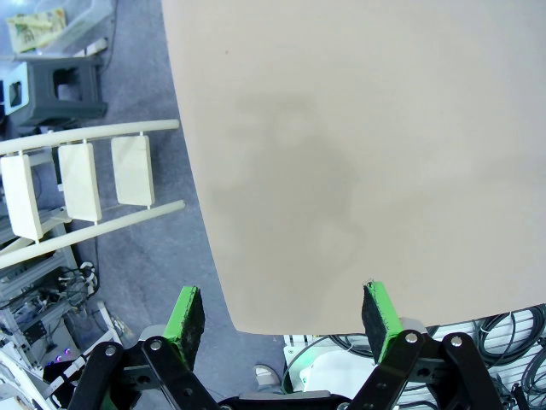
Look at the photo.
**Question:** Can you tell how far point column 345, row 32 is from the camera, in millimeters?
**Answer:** Roughly 279 mm.

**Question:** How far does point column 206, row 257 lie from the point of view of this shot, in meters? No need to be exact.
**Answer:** 1.42 m.

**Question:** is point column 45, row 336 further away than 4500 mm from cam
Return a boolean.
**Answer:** False

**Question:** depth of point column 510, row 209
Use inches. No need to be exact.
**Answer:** Somewhere near 11 in.

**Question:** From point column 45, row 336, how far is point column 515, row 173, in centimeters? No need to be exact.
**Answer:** My estimate is 282 cm.

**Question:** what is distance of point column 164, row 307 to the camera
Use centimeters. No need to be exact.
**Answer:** Roughly 161 cm.

